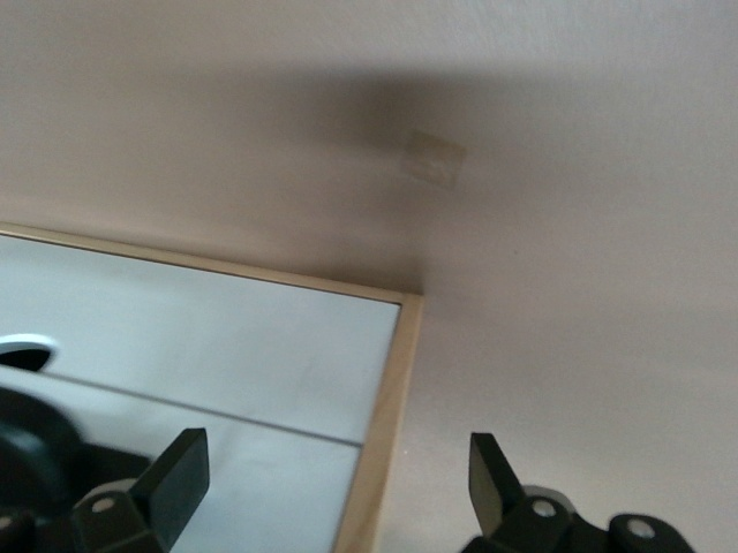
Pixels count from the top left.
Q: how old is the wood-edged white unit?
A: can't tell from the photo
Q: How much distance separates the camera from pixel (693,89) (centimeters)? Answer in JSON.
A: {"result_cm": 18.8}
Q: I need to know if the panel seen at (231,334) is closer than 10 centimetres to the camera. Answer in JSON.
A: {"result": false}
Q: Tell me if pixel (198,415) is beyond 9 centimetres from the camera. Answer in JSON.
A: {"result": true}
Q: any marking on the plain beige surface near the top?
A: Yes, there's a faint tan, roughly square patch on it, right of centre.
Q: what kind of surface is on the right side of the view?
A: plain, smooth beige-grey surface
